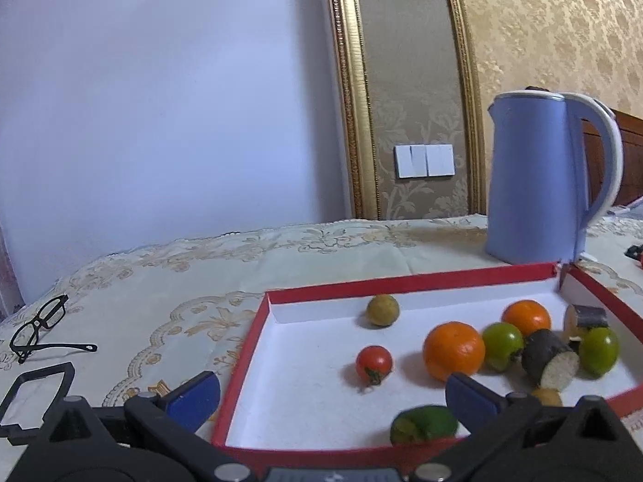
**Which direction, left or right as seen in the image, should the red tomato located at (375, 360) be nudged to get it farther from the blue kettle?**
left

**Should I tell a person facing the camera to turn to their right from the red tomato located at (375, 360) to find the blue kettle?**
no

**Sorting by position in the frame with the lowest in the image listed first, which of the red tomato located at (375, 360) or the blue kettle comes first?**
the red tomato

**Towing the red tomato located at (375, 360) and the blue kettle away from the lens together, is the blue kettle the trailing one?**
no

